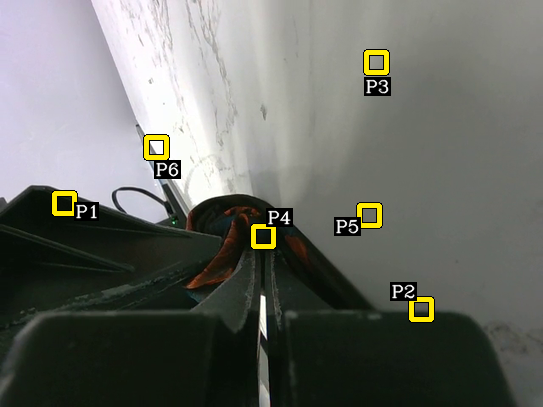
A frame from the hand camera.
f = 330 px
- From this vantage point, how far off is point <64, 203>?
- About 5.3 inches.
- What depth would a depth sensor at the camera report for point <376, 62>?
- About 2.4 inches.
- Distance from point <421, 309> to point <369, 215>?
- About 1.0 inches.
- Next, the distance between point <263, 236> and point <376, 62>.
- About 3.4 inches.
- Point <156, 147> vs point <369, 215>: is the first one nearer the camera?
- No.
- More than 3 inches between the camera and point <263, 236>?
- Yes.
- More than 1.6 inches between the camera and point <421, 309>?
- Yes.
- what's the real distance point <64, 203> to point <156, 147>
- About 14.3 inches.
